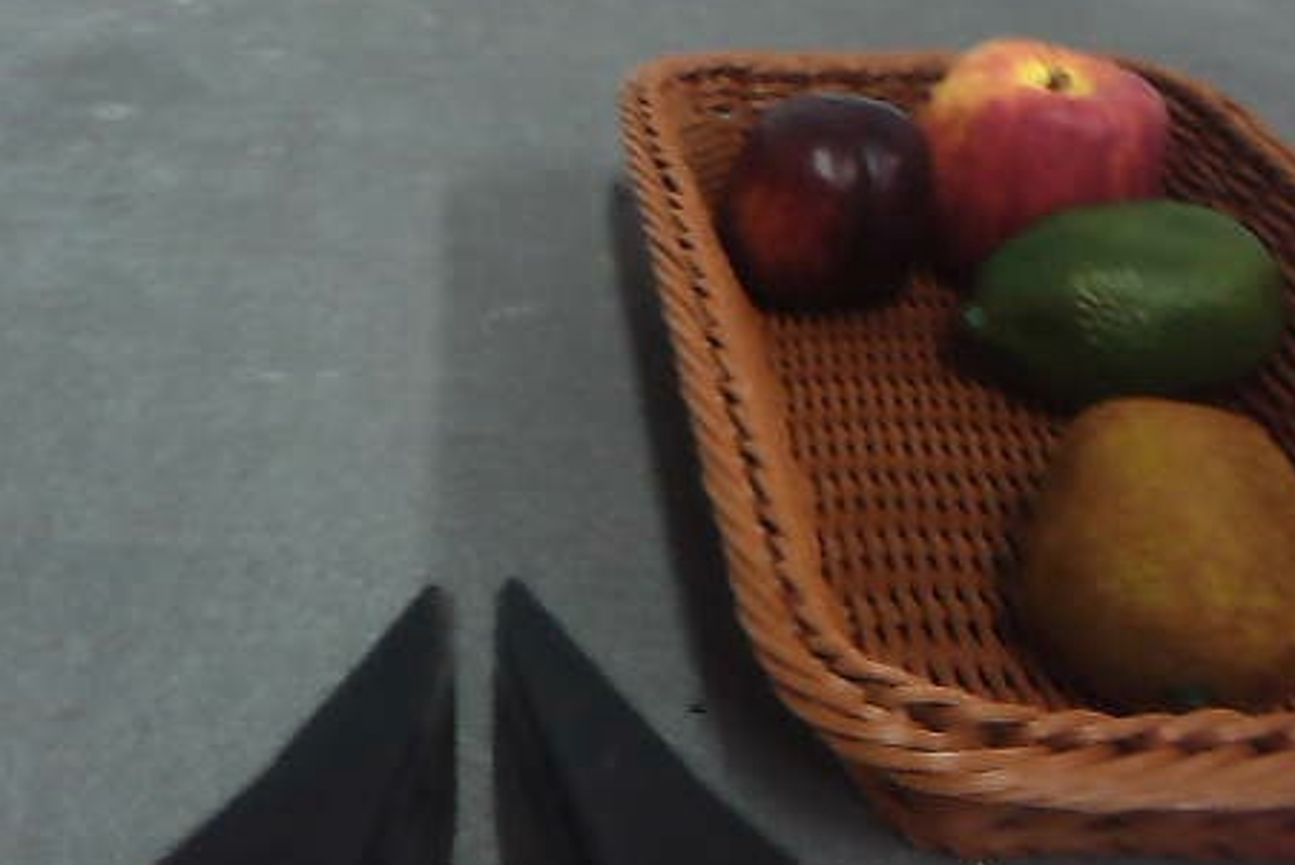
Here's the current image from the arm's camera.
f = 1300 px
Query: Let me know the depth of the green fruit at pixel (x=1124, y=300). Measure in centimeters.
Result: 33.8 centimetres
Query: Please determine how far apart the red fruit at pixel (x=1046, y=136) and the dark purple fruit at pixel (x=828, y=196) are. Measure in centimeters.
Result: 6.4 centimetres
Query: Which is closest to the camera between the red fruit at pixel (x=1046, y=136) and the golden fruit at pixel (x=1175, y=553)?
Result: The golden fruit
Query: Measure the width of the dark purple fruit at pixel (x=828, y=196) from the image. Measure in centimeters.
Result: 5.9 centimetres
